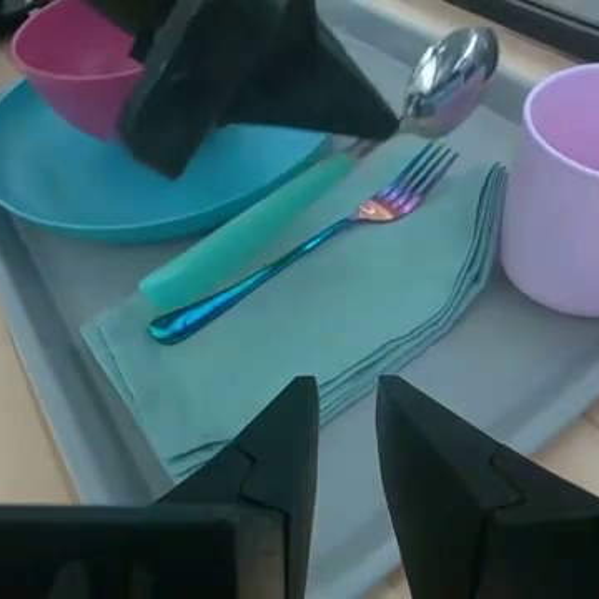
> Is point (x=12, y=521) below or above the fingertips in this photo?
Point (x=12, y=521) appears below the fingertips in the photo.
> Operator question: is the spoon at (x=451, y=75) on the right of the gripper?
yes
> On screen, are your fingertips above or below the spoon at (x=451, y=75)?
The fingertips appear below the spoon at (x=451, y=75) in the frame.
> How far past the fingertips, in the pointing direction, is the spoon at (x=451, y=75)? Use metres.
About 0.156 m along the axis.
